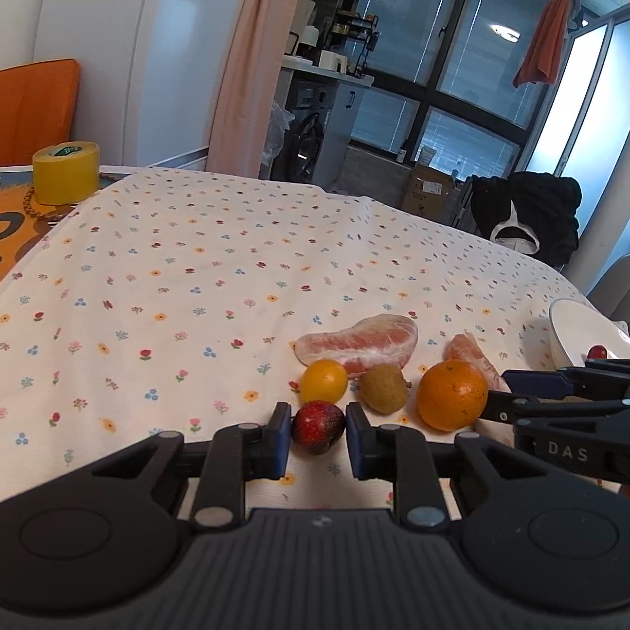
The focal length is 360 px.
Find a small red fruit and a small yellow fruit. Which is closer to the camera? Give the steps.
Small red fruit: pixel (318, 427), depth ≈ 14.5 cm
Small yellow fruit: pixel (323, 381), depth ≈ 18.8 cm
Depths: 14.5 < 18.8
Closer to the camera: small red fruit
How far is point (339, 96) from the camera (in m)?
1.86
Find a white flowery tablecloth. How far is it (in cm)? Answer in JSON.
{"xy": [207, 273], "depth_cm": 25.8}
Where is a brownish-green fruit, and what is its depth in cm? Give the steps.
Location: (384, 388)
Endpoints: (371, 367), (394, 412)
Apparent span = √((394 - 371)² + (412 - 367)²) = 51 px
True span ≈ 2.9 cm
Distance = focal length × true span / apparent span = 360 × 2.9 / 51 = 20.5 cm
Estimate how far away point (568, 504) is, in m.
0.05
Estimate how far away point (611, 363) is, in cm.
18.6
